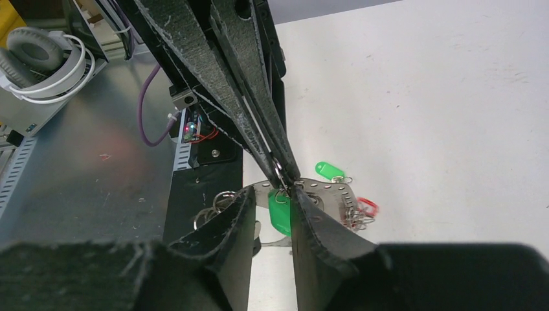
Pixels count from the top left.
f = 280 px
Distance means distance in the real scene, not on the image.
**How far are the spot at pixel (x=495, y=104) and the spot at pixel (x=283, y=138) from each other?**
47 cm

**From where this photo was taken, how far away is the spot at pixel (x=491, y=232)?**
35 cm

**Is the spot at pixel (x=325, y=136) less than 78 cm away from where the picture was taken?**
yes

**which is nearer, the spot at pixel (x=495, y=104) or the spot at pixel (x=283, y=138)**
the spot at pixel (x=283, y=138)

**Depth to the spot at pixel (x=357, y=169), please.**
43 cm

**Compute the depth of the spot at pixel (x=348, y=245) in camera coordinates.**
7 cm

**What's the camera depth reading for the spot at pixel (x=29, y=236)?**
48 cm

